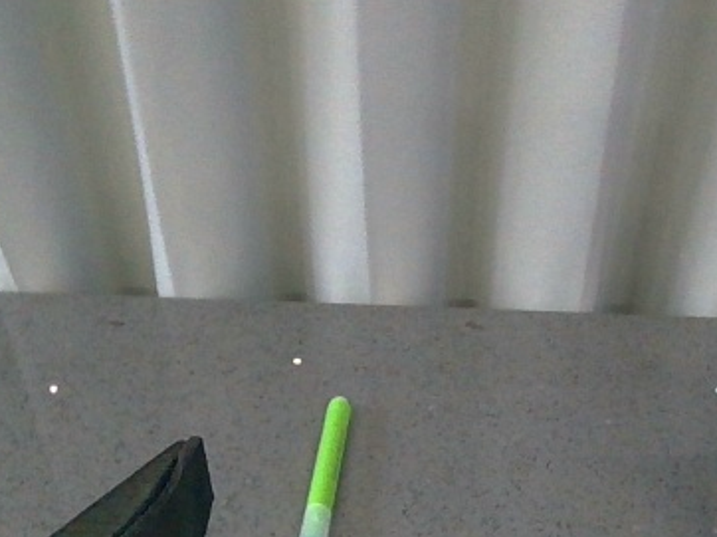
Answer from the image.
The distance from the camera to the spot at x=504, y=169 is 23.8 in.
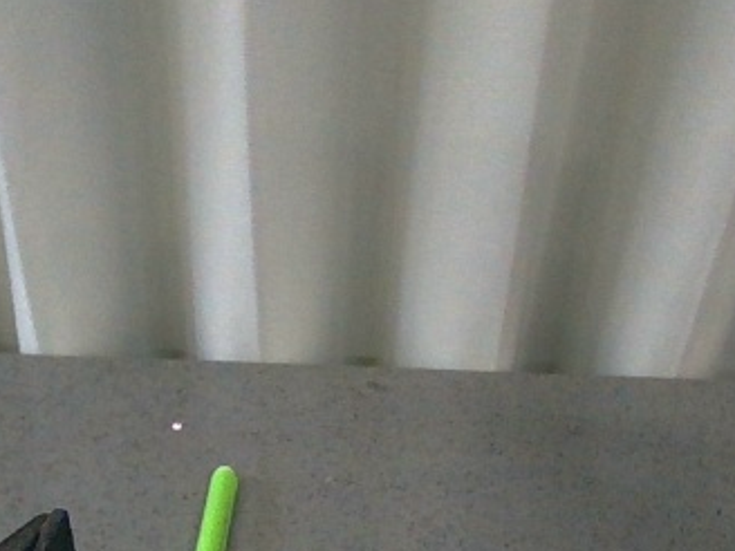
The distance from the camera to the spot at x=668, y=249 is 24.3 in.
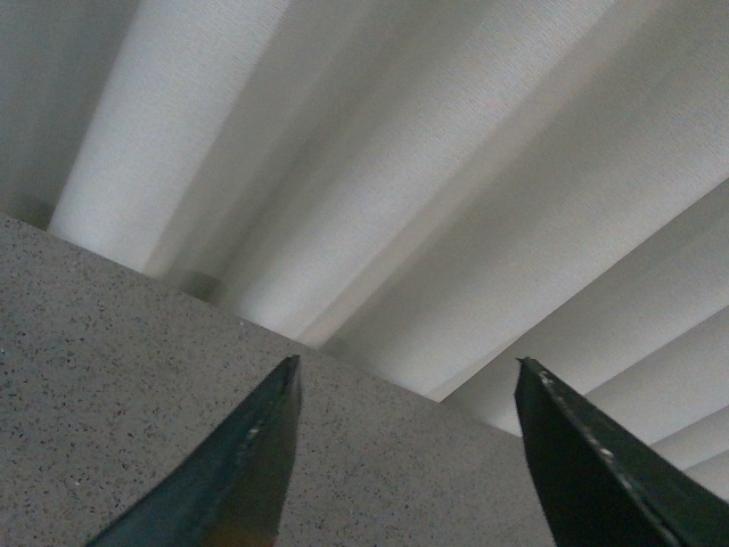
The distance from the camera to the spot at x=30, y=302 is 10.5 in.
